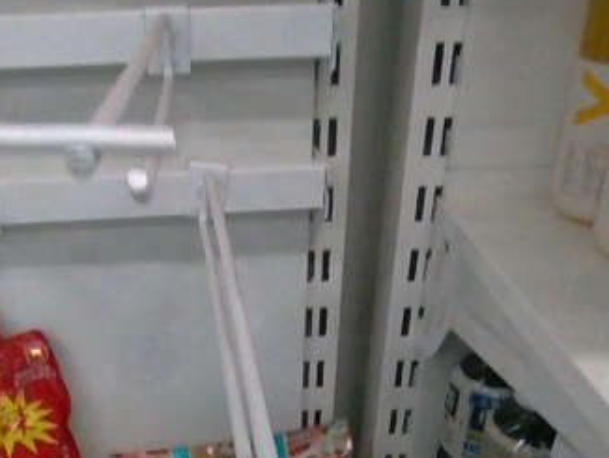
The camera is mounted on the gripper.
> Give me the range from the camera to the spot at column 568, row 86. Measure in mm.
539
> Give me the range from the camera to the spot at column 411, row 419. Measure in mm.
636
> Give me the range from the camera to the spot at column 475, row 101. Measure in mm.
536
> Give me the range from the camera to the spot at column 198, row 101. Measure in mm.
492
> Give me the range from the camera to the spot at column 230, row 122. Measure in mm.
503
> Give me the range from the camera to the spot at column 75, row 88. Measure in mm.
465
